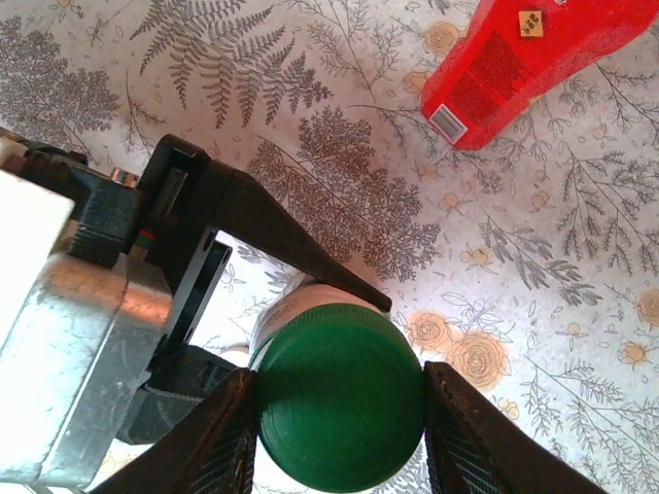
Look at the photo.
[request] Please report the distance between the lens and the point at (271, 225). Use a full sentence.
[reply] Along the camera's viewing axis, the point at (271, 225) is 5.5 in out.
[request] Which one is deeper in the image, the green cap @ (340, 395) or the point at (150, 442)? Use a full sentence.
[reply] Between the green cap @ (340, 395) and the point at (150, 442), the one that lies farther from the camera is the point at (150, 442).
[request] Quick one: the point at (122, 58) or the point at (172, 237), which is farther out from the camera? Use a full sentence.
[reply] Of the point at (172, 237) and the point at (122, 58), the one farther from the camera is the point at (122, 58).
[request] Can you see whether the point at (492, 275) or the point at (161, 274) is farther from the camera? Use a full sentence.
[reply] Depth comparison of the point at (492, 275) and the point at (161, 274): the farther is the point at (492, 275).
